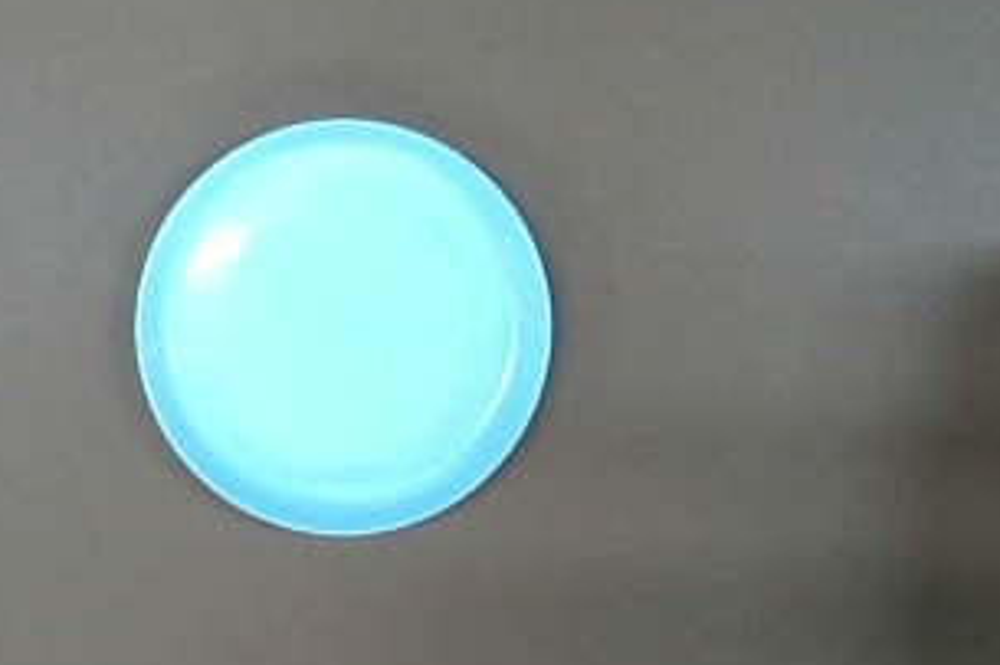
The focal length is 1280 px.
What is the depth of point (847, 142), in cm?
58.2
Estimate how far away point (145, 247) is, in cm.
58.4
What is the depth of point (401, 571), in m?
0.60
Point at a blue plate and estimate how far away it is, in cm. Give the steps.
Position in the image: (339, 325)
Endpoints: (196, 475), (491, 180)
Apparent span = √((491 − 196)² + (475 − 180)²) = 417 px
True span ≈ 18.7 cm
Depth = focal length × true span / apparent span = 1280 × 18.7 / 417 = 57.4 cm
